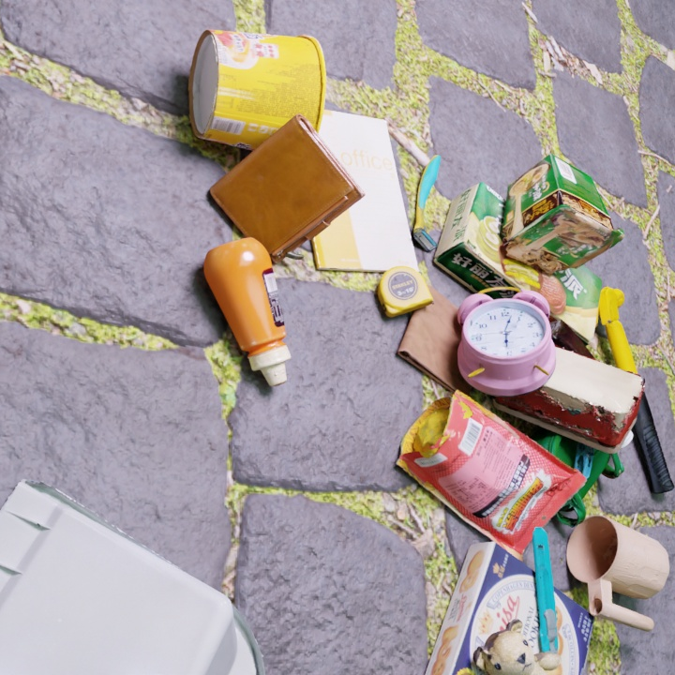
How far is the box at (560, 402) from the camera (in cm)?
103.8
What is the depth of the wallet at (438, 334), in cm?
104.3
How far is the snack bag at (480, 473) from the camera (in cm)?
98.0
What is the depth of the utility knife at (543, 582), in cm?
96.6
